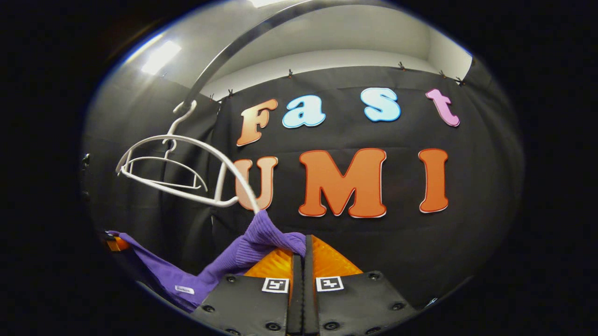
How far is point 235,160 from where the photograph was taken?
873 millimetres

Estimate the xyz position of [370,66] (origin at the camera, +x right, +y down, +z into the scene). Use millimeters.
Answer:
(475, -802, 683)

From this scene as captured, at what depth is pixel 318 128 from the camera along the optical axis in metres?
0.709

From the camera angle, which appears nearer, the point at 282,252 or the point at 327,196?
the point at 282,252

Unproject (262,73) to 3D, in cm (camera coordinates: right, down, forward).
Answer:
(-46.4, -137.4, 143.5)

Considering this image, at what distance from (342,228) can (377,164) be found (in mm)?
346

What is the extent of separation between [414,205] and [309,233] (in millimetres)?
493

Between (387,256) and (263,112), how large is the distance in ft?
3.723

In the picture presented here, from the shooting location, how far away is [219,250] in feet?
2.798

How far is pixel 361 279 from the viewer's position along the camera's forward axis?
59 mm

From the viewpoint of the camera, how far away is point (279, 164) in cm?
74.5

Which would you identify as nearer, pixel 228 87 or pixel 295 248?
pixel 295 248

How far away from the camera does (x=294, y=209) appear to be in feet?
2.221

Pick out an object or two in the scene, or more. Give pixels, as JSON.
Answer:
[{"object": "dark rail", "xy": [235, 49]}]

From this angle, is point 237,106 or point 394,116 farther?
point 237,106

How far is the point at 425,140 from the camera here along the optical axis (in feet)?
1.658

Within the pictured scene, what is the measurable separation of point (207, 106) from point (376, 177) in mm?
1323

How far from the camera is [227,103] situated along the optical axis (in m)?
1.067
